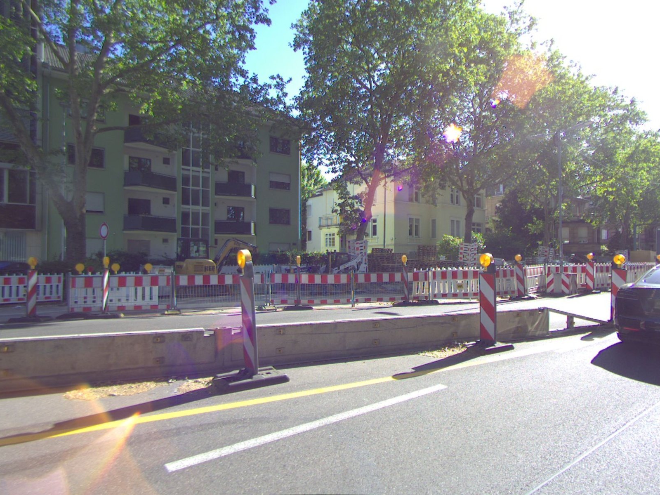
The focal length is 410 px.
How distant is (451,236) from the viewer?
4099 centimetres

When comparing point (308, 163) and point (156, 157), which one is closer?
point (308, 163)

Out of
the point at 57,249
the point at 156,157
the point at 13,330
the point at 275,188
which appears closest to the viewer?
the point at 13,330

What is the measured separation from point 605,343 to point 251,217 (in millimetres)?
28076

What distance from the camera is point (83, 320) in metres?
9.59

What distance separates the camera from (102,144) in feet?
84.3

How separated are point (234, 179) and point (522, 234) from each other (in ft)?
109

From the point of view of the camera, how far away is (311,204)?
57494 mm

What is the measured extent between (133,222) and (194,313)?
62.0ft

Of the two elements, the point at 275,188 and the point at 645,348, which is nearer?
the point at 645,348

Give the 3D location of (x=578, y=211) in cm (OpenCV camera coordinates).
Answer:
(3712, -521, 6127)

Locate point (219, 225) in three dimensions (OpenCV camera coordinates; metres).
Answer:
(-8.24, -1.59, 30.19)

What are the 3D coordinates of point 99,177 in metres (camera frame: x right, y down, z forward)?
(-14.57, -4.27, 25.53)

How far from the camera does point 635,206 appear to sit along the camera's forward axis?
5050cm

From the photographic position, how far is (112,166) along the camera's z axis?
26.0 meters

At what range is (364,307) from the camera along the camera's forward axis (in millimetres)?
10595

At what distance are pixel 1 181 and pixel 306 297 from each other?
82.5ft

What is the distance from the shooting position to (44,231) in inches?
932

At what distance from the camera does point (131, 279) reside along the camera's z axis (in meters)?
10.7

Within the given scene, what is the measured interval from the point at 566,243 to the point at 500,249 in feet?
79.2

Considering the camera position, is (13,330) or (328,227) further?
(328,227)

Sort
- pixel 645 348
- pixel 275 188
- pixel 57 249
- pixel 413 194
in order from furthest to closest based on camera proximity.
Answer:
pixel 413 194 → pixel 275 188 → pixel 57 249 → pixel 645 348

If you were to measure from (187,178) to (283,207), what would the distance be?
372 inches
